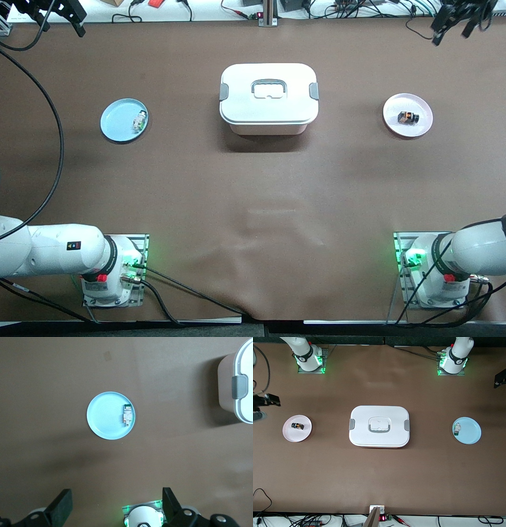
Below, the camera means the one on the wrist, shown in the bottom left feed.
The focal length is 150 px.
need width of the blue plate at (104, 414)
0.186m

